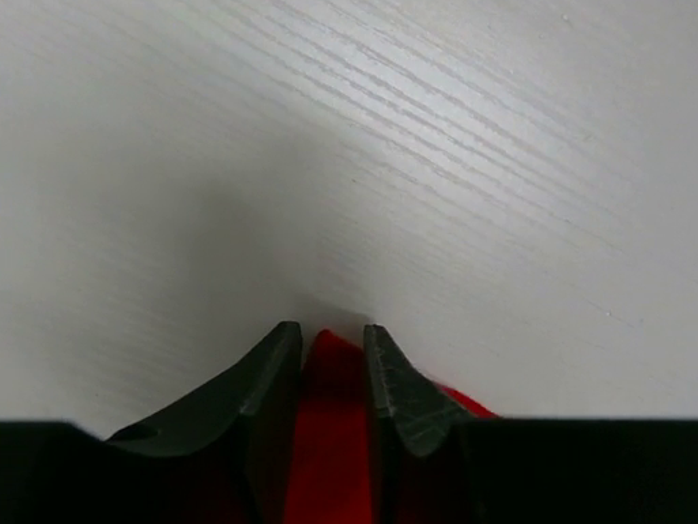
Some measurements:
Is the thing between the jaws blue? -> No, it's red.
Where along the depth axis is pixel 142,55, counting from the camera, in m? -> 0.131
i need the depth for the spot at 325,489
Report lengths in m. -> 0.161
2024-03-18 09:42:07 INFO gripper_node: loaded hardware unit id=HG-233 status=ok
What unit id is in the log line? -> The unit id is HG-233.
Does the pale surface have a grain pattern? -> Yes, it does.
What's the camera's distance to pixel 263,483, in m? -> 0.095
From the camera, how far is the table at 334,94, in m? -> 0.137
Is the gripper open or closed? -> The gripper is partly open, with its fingers a little way apart.
